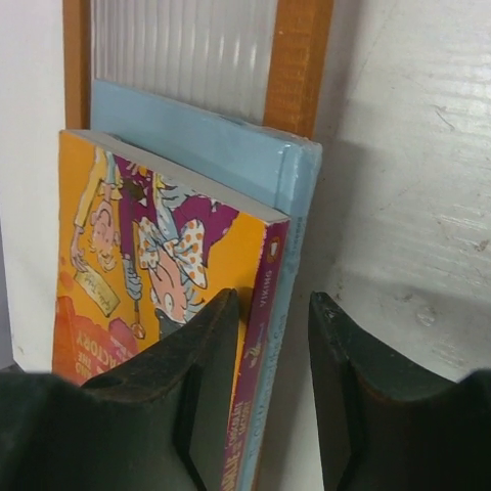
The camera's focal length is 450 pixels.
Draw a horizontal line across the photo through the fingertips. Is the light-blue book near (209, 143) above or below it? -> In the photo, the light-blue book near (209, 143) is above the fingertips.
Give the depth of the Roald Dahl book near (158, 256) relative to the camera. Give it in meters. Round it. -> I'd say 0.18 m.
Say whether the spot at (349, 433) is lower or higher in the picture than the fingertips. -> In the picture, the spot at (349, 433) appears lower than the fingertips.
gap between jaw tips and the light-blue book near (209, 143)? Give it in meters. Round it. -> Looks like 0.06 m.
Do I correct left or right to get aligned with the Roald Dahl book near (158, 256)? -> Should be left.
